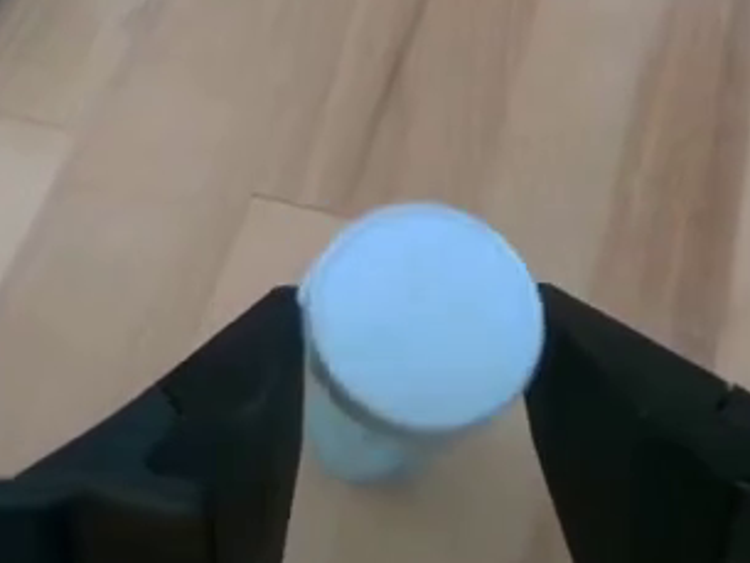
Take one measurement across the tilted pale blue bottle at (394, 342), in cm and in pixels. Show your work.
Actual size ≈ 2.5 cm
Opposite edges: (307, 346), (543, 337)
Apparent size = √((543 − 307)² + (346 − 337)²) = 236 px
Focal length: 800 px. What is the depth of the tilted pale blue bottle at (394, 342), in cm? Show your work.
Depth = focal length × actual size / apparent size = 800 × 2.5 / 236 = 8.5 cm
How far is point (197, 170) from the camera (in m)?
0.17
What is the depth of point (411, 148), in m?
0.17
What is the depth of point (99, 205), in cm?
17.3
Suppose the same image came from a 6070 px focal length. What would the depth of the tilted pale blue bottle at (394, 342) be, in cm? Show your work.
Depth = focal length × actual size / apparent size = 6070 × 2.5 / 236 = 64.3 cm
